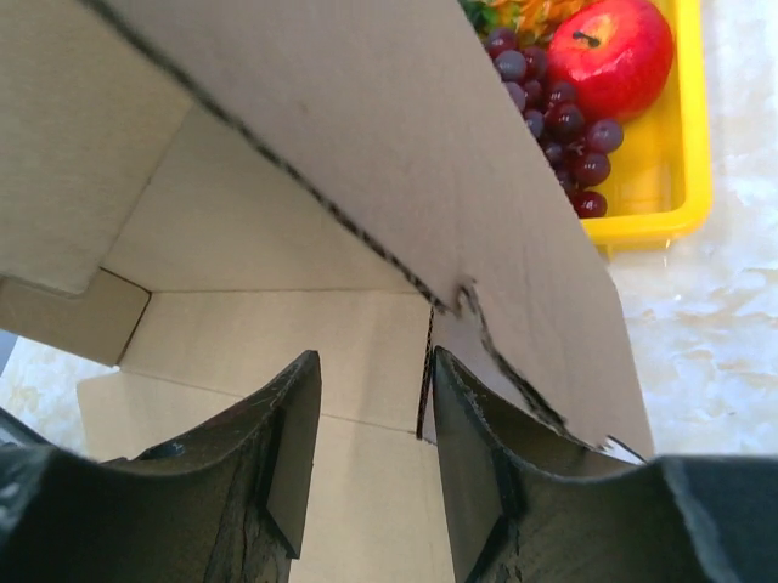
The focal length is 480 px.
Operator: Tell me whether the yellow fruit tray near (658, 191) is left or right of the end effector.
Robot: right
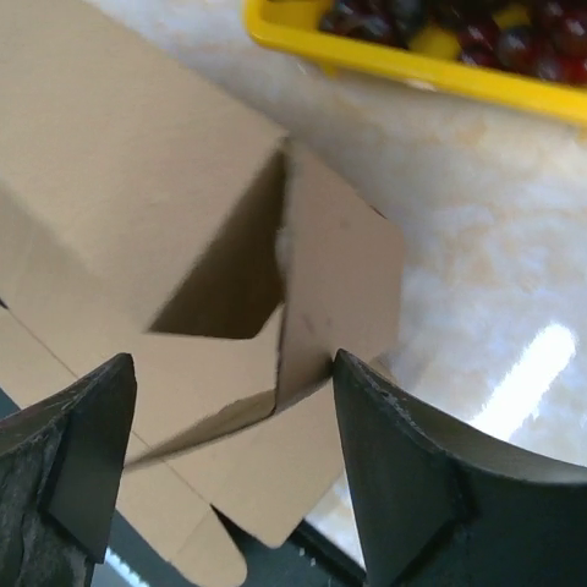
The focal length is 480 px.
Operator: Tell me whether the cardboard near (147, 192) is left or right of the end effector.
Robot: left
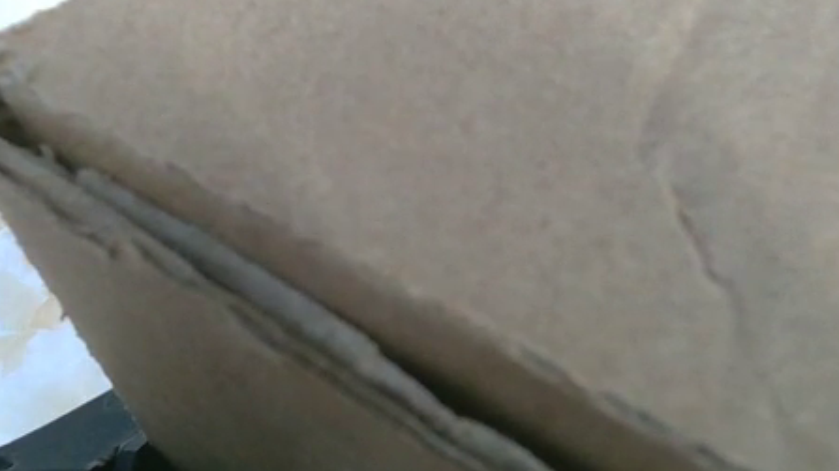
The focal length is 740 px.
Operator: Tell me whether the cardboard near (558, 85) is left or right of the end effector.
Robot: right
